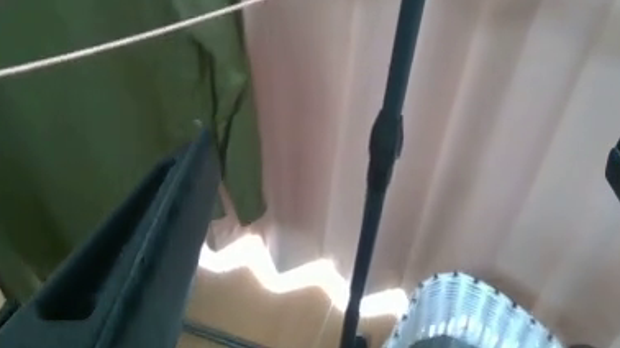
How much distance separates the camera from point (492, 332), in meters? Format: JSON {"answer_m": 0.852}
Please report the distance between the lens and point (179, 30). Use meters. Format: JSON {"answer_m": 0.728}
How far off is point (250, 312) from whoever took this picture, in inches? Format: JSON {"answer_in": 48.2}
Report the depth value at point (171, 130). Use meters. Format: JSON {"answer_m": 0.826}
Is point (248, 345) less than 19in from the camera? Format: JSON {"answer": false}
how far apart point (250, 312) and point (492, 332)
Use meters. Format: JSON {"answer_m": 0.574}
